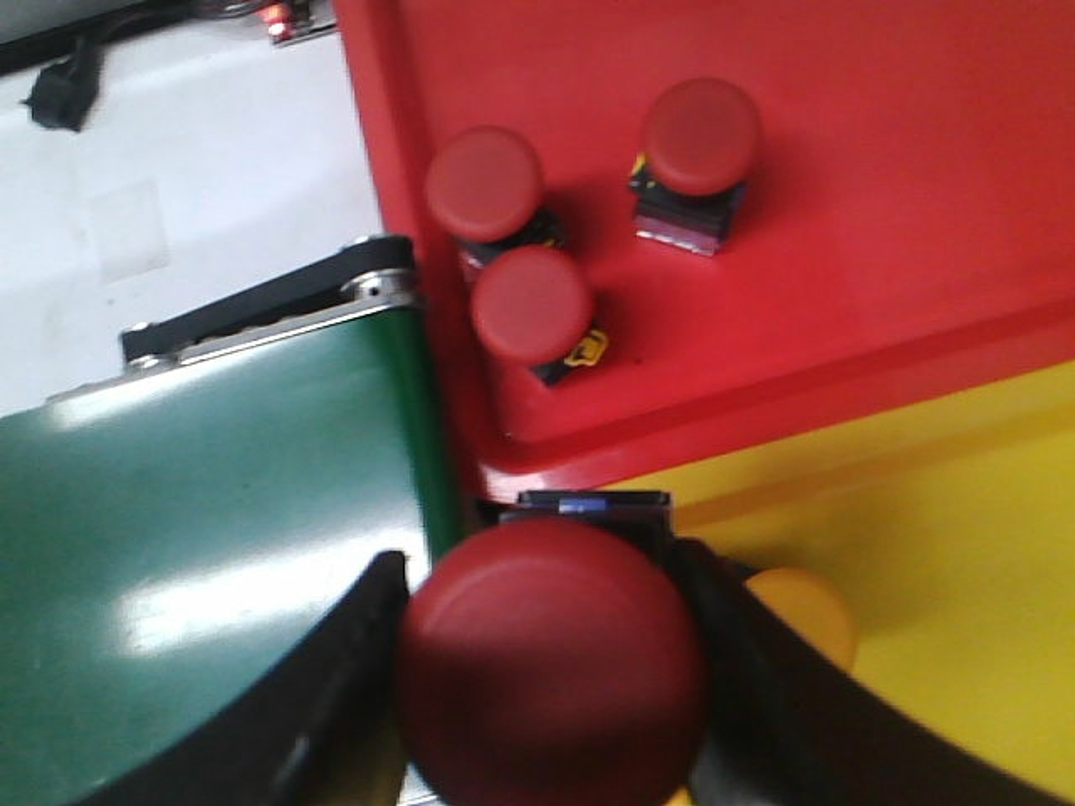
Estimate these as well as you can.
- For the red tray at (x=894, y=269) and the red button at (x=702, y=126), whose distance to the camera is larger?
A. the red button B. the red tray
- B.
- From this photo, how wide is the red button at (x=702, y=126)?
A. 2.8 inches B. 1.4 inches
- B.
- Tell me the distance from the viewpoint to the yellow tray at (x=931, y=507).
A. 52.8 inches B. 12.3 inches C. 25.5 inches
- B.
